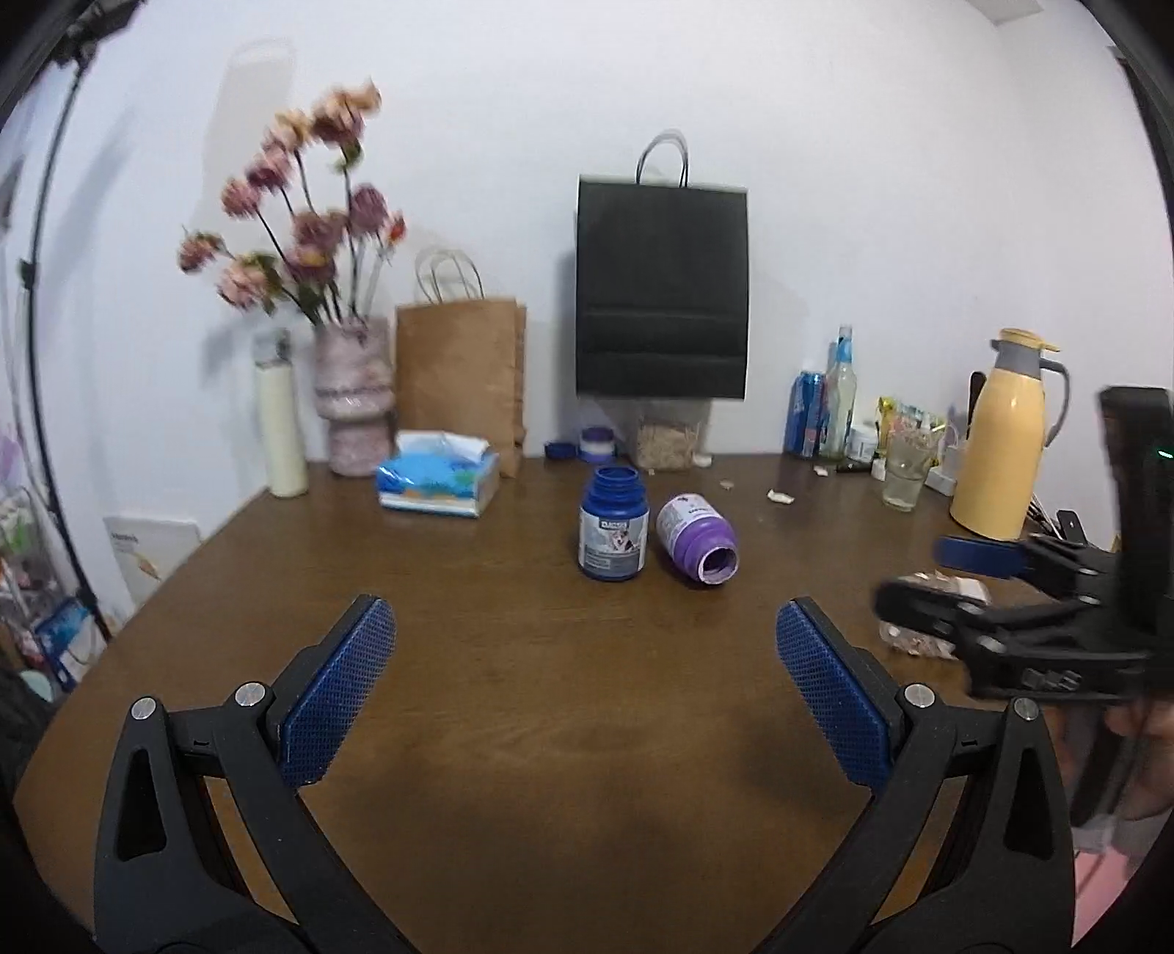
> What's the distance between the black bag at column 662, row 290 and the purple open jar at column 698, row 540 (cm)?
36.7 centimetres
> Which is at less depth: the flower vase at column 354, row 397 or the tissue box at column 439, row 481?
That would be the tissue box.
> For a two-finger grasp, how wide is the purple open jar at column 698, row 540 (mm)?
63 millimetres, roughly.
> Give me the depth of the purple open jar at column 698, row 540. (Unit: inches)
The purple open jar at column 698, row 540 sits about 15.0 inches away.
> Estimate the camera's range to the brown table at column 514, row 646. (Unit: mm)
It's about 317 millimetres away.
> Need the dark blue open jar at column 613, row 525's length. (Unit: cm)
About 10.7 centimetres.
